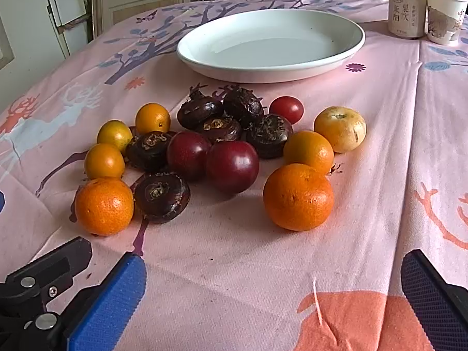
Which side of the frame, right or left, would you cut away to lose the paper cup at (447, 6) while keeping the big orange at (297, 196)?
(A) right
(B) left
A
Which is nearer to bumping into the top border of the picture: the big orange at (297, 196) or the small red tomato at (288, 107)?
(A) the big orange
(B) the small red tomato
B
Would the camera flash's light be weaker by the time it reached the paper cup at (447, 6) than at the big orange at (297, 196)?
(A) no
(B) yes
B
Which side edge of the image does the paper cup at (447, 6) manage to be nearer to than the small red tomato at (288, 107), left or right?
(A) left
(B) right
B
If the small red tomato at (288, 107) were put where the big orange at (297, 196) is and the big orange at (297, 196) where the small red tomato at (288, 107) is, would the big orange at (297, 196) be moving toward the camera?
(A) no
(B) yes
A
